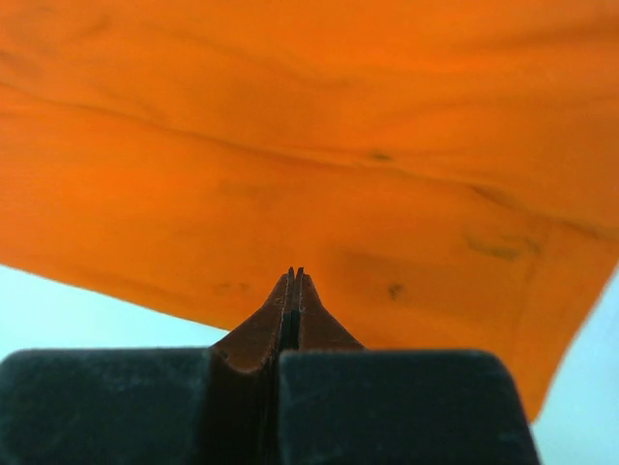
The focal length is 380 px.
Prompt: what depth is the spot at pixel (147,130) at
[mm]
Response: Estimated at 177 mm.

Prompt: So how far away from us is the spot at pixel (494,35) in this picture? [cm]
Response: Approximately 14.4 cm.

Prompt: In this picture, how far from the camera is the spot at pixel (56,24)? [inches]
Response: 6.8 in or so.

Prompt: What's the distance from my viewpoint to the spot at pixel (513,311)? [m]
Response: It's 0.165 m away.

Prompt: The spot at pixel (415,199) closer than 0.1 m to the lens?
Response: No.

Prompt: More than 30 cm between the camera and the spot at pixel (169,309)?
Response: No.

